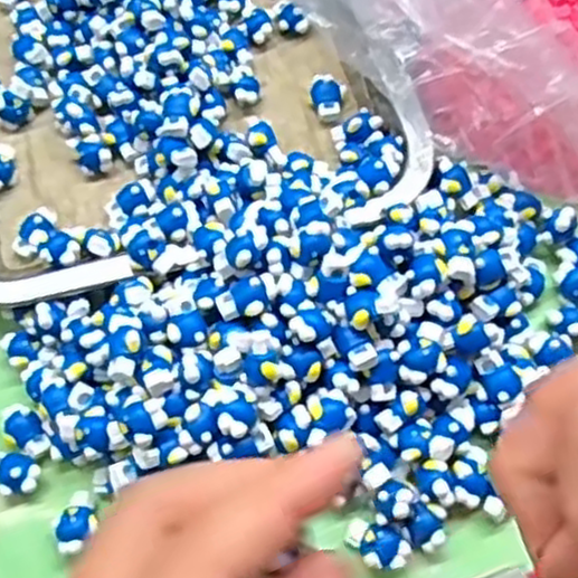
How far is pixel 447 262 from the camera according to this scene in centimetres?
29.7

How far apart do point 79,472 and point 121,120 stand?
15.2 cm

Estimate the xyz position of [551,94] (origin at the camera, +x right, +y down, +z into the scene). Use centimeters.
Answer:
(9.8, -7.3, 30.6)

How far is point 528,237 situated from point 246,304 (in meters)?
0.127

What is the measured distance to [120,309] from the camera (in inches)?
11.56

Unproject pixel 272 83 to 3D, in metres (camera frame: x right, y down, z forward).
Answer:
(-0.008, -0.096, 0.374)

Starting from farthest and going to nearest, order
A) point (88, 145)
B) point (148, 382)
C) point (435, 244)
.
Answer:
point (88, 145), point (435, 244), point (148, 382)

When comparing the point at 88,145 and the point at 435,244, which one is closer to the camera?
the point at 435,244

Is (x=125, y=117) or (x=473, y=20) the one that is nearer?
(x=473, y=20)

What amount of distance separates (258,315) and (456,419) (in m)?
0.082

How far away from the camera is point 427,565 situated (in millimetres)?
284

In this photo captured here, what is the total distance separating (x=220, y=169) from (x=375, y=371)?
112 millimetres

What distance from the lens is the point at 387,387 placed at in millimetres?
293

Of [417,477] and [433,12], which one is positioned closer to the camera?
[417,477]

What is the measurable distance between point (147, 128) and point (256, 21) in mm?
82

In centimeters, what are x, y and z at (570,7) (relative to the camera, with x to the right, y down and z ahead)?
(12.5, -12.5, 36.3)

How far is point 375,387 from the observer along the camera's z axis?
0.959 ft

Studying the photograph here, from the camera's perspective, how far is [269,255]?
0.955 ft

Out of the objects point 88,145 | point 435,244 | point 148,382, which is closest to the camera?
point 148,382

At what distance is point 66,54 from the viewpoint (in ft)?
1.201

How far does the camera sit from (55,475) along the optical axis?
0.972 feet

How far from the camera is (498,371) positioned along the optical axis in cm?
29.7

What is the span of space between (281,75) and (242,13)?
0.125 feet
